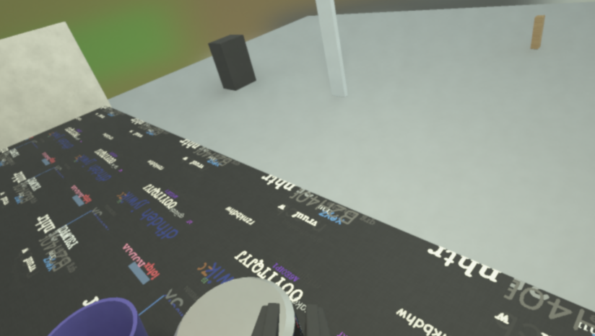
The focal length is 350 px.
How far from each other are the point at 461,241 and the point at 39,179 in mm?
1325

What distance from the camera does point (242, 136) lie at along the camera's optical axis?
2.534 m

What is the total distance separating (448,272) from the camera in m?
0.327

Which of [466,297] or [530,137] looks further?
[530,137]

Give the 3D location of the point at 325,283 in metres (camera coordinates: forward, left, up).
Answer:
(0.348, -0.028, -0.115)

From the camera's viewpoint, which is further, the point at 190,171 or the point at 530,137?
the point at 530,137

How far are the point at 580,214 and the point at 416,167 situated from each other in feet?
2.228

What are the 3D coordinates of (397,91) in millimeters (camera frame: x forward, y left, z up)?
(2612, -746, 575)

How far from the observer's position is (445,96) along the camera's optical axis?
7.750 ft

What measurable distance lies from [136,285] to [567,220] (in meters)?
1.497

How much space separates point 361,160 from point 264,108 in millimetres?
1228

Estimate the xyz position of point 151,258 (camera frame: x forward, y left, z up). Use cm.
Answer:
(43.6, 18.2, -11.3)

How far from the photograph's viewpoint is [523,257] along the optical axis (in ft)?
3.981

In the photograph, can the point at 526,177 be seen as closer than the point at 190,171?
No

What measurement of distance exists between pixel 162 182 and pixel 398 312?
442 millimetres

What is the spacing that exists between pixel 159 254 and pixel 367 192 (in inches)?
53.31

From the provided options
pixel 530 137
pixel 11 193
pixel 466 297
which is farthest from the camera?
pixel 530 137

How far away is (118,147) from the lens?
76.6 centimetres

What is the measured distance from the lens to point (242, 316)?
206mm

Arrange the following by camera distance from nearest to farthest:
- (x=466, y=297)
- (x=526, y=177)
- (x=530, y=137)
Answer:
(x=466, y=297)
(x=526, y=177)
(x=530, y=137)

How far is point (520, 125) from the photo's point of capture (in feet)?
6.208

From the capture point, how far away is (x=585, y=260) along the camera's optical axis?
115.2cm

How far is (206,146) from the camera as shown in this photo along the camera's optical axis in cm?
253.1
